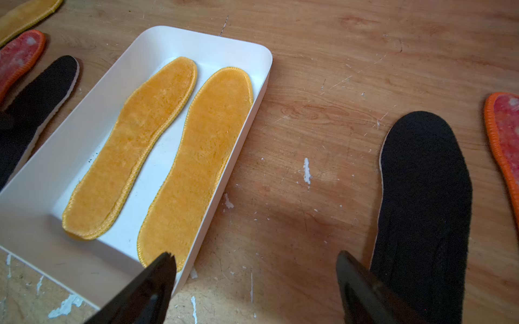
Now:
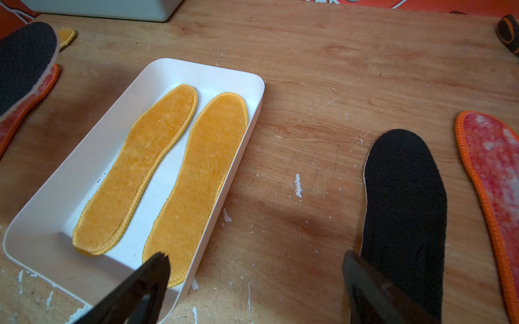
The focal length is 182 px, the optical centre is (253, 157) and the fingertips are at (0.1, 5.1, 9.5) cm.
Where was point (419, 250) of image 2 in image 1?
[439, 244]
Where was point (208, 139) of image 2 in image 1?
[209, 118]
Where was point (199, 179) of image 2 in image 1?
[198, 161]
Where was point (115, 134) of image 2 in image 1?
[106, 110]
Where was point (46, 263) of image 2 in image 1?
[36, 248]
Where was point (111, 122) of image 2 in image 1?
[101, 97]
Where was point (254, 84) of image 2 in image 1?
[260, 56]
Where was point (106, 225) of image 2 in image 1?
[98, 208]
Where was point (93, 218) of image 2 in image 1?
[84, 201]
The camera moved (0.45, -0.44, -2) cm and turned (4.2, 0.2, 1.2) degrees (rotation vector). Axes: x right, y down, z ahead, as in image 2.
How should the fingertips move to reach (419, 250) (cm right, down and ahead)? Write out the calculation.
In image 1: (439, 244)
Lens distortion: small
Corrected for the turn = (439, 244) rotated by (-4.2, -0.2, -1.2) degrees = (447, 257)
Disparity in x = 447 - 419 = 28 px
Pixels from centre = 447 - 253 = 194 px
Depth = (focal length × move right - pixels from centre × move ahead) / disparity = (182 × 0.45 - 194 × (-2)) / 28 = (81.9 - (-388)) / 28 = 469.9 / 28 = 16.8 cm
Right of the camera ≈ 15.3 cm
Down from the camera ≈ 8.0 cm
From the fingertips = (right, down, depth) - fingertips = (15.3, 8.0, 16.8) - (0.1, 5.1, 9.5) = (15.2, 2.9, 7.3) cm
Between the fingers? no
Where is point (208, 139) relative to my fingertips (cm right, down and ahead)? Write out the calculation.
In image 1: (209, 118)
Lens distortion: small
Corrected for the turn = (209, 118) rotated by (-4.2, -0.2, -1.2) degrees = (208, 133)
Disparity in y = 133 - 139 = -6 px, too small to triangulate
Depth by eye ≈ 24.1 cm
Right of the camera ≈ -6.0 cm
Down from the camera ≈ -2.2 cm
From the fingertips = (right, down, depth) - fingertips = (-6.0, -2.2, 24.1) - (0.1, 5.1, 9.5) = (-6.1, -7.3, 14.6) cm
Between the fingers? no
